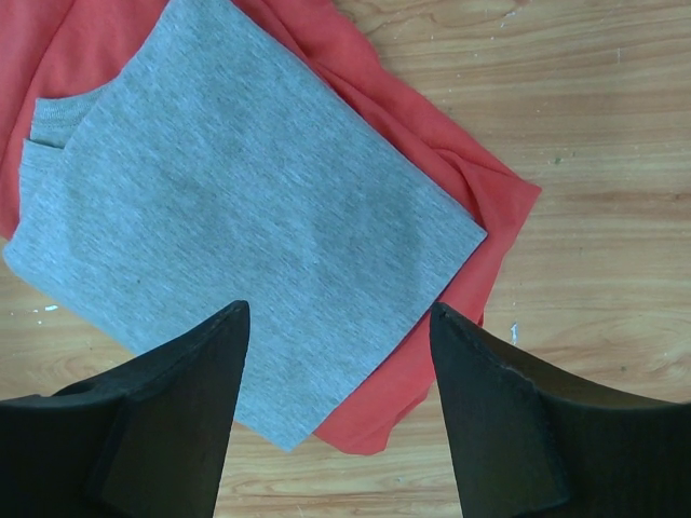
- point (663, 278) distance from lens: 0.244 m
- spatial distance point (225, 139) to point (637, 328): 0.259 m
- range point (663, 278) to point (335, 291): 0.194 m
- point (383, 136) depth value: 0.213 m
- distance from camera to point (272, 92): 0.193 m
